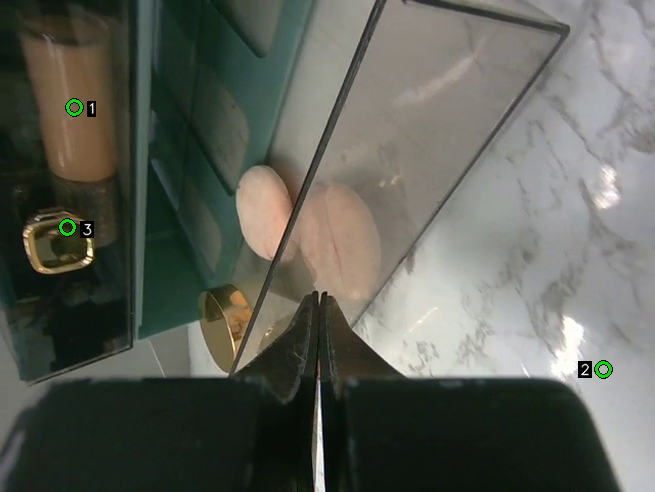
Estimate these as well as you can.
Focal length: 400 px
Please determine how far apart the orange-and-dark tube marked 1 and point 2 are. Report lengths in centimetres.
22.3
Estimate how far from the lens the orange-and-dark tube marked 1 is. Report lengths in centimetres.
16.9
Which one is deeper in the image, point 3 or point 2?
point 3
